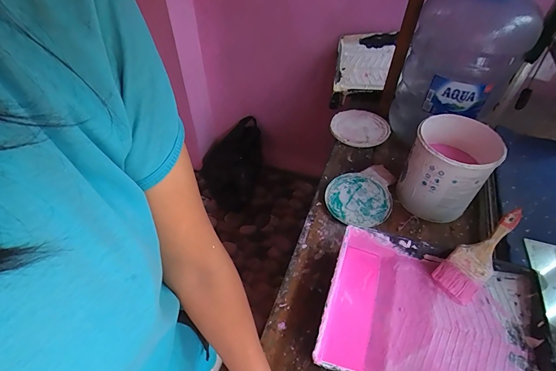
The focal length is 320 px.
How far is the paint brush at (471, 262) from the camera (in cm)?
58.9
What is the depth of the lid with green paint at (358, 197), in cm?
78.8
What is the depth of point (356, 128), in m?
0.97
